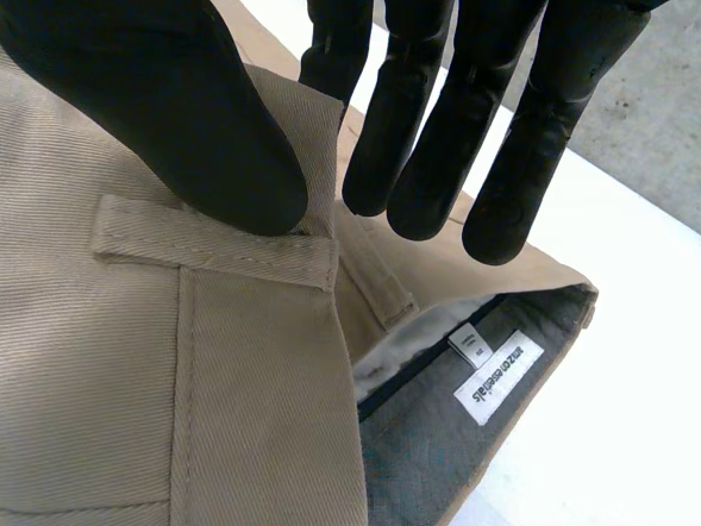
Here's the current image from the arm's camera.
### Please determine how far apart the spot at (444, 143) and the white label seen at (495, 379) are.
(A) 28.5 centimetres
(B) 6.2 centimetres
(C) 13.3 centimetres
C

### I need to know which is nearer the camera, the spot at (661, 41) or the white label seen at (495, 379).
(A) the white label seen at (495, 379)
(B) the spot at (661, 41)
A

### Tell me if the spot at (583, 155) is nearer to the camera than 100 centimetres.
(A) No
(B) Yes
B

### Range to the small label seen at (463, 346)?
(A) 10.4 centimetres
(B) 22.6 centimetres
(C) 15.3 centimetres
B

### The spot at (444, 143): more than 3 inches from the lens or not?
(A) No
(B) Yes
B

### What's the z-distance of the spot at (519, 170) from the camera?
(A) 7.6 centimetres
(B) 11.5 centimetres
B

